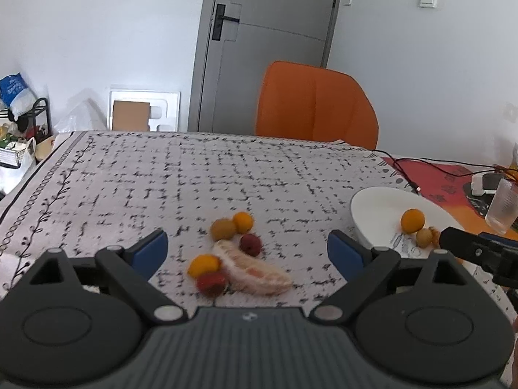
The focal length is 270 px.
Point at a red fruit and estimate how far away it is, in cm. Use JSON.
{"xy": [250, 243], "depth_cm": 27.5}
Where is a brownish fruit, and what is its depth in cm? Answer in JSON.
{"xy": [221, 228], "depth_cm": 28.8}
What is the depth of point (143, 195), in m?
0.335
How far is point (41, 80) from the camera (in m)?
1.361
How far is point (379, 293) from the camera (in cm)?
7.1
